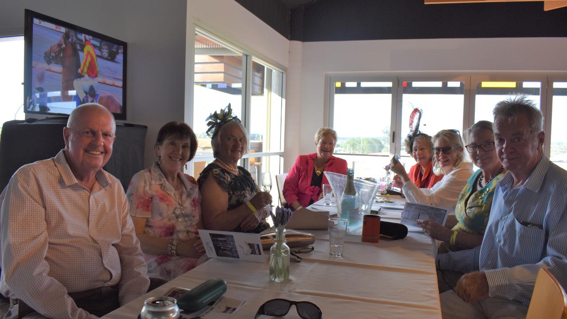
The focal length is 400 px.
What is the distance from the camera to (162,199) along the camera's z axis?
2.19m

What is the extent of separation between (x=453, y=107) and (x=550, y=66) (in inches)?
55.1

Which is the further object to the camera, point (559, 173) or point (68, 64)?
point (68, 64)

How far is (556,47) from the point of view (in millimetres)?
5742

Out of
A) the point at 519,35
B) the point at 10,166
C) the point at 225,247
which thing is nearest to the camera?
the point at 225,247

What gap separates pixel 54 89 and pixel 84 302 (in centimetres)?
210

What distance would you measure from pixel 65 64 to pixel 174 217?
1851mm

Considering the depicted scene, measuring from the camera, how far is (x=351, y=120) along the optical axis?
662 centimetres

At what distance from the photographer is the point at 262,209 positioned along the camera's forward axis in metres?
2.41

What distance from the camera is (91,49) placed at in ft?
11.0

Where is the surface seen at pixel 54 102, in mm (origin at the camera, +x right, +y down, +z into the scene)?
(-1809, -449, 3156)

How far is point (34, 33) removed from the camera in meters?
2.93

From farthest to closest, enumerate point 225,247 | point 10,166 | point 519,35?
point 519,35 > point 10,166 > point 225,247

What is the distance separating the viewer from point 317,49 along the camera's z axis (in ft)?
21.4

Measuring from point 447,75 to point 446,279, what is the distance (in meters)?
4.77

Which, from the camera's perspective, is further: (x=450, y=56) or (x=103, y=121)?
(x=450, y=56)

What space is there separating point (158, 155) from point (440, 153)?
88.4 inches

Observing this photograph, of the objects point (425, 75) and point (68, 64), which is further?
point (425, 75)

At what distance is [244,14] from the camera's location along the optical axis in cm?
480

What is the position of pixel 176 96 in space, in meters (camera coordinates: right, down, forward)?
(-0.96, -0.57, 3.61)

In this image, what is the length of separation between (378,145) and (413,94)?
3.20 feet

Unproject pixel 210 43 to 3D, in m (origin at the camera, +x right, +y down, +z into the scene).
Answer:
(-0.77, -1.23, 4.22)

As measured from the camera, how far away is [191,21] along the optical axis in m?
3.63
